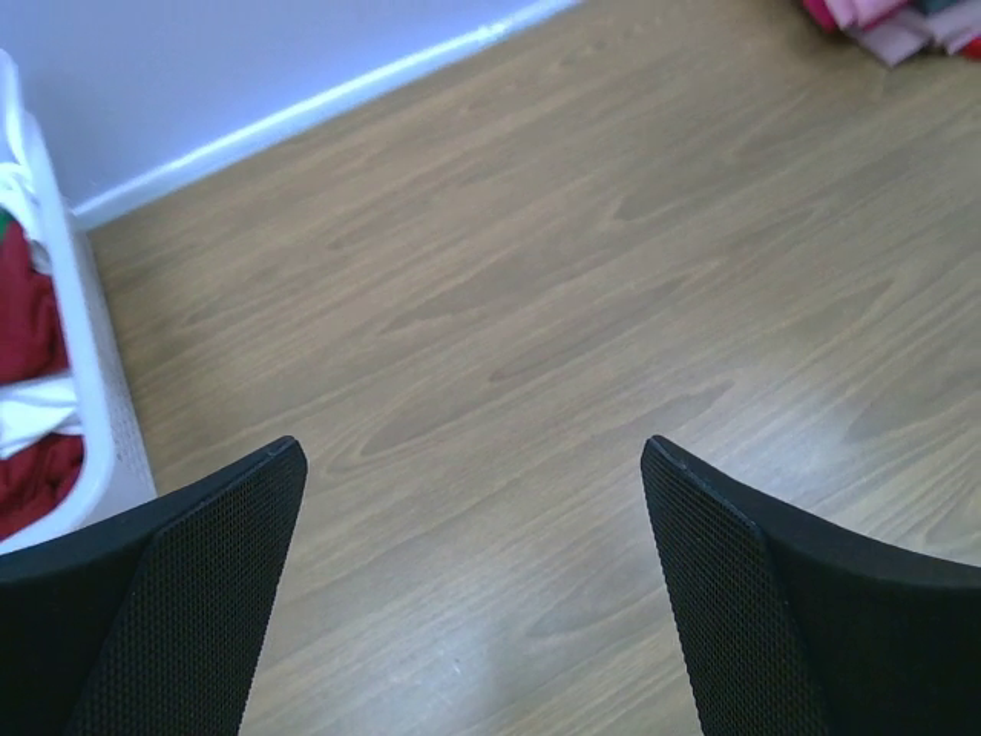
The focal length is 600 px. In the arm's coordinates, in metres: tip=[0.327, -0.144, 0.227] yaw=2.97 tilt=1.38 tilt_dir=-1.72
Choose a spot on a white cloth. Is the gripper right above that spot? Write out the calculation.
White cloth: at (39, 407)
Going straight down, the gripper lands at: (532, 591)
Gap right in the picture ≈ -0.297 m
Gap up in the picture ≈ 0.105 m
Picture right, in the arm's axes = (cos(yaw), sin(yaw)) = (cos(2.97), sin(2.97)) = (-0.985, 0.171)
Picture up, in the arm's axes = (-sin(yaw), cos(yaw)) = (-0.171, -0.985)
Move = gap right × picture right + gap up × picture up = -0.297 × (-0.985, 0.171) + 0.105 × (-0.171, -0.985) = (0.275, -0.154) m
Target = tip + move = (0.327, -0.144) + (0.275, -0.154) = (0.602, -0.298) m
Distance to move = √(0.275² + (-0.154)²) = 0.315 m
Lined up (within 0.02 m)? 0.315 ≥ 0.02, so no
